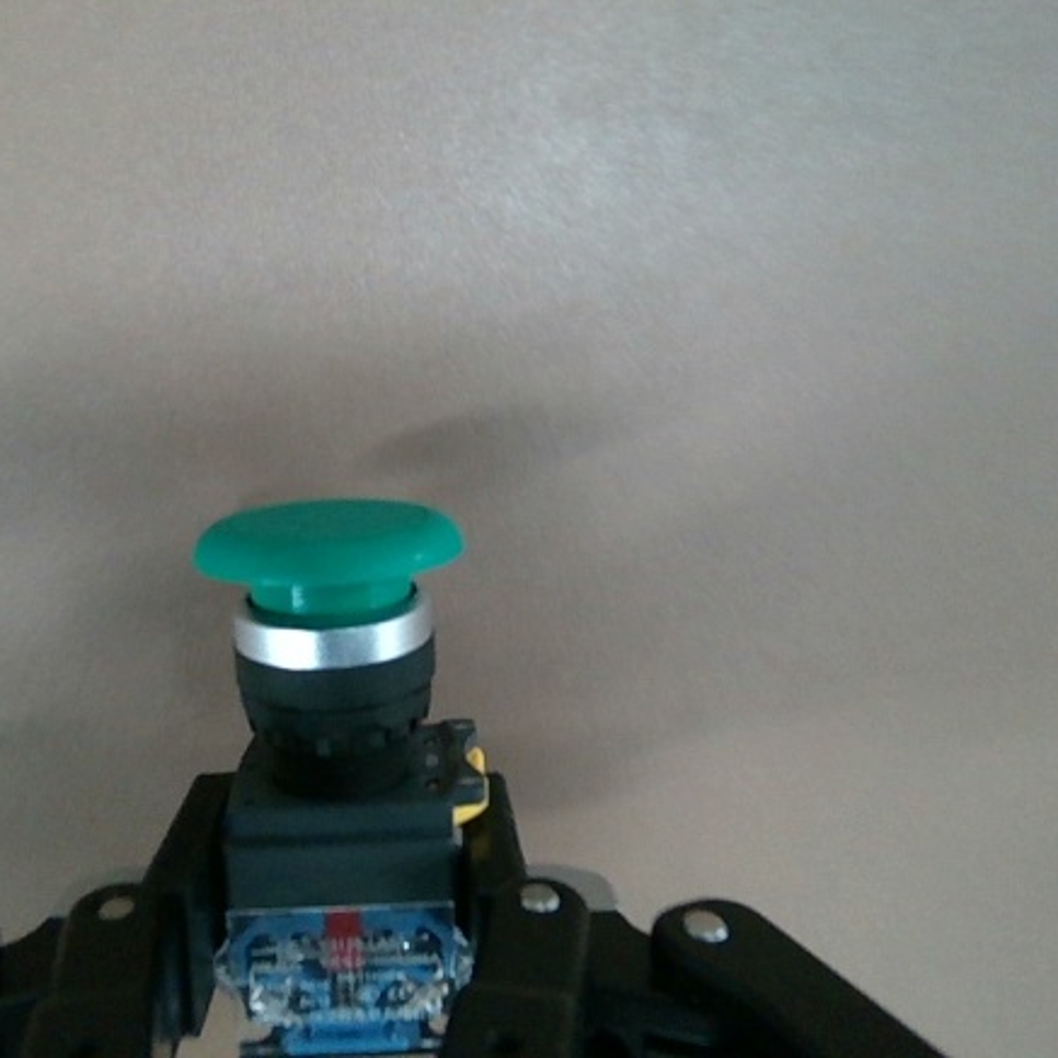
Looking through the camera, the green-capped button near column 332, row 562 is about 13cm away.
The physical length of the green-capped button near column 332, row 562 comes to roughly 4cm.
